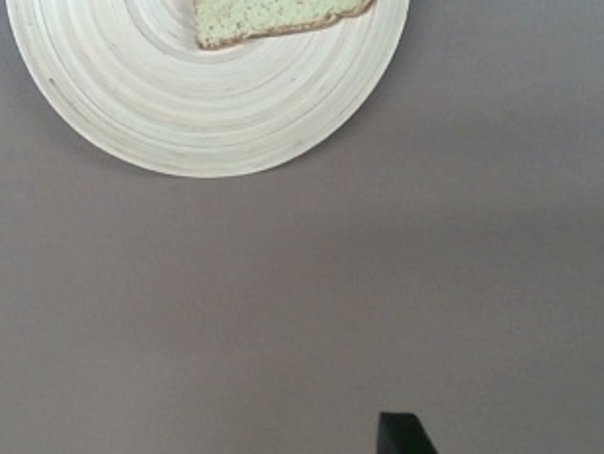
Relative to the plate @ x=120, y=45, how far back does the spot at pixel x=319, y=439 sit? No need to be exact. Estimated 4 in.
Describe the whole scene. A round, whitish plate with a slice of bread on it sits at the top left, partly out of view. The rest of the scene is mostly an empty, plain grey-brown surface. A small dark shape, probably part of the gripper, pokes in at the bottom edge right of centre.
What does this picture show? A slice of bread lies on a round, pale plate on a plain grey-brown surface, with both partly cut off by the top of the picture.
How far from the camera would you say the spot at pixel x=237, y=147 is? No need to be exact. It's about 23 in away.
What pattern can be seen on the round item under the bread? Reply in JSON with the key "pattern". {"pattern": "concentric rings"}
